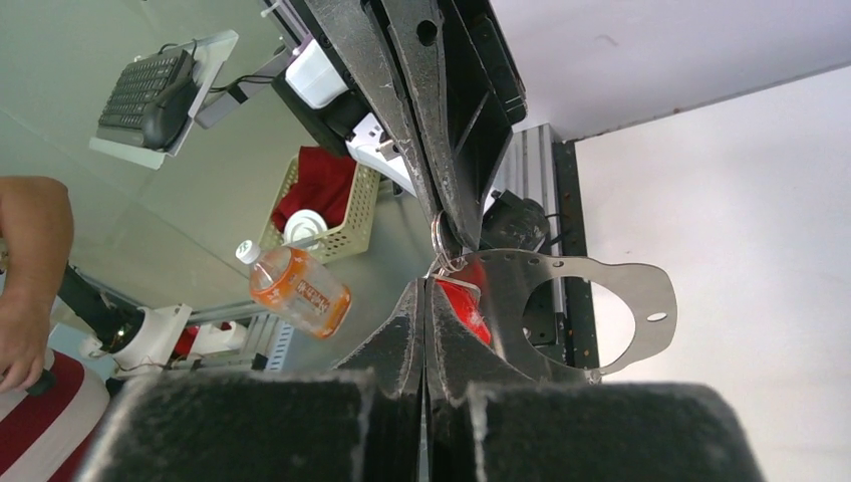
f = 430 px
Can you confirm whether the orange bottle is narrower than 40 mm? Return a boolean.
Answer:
False
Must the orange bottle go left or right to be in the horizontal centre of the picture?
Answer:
Right
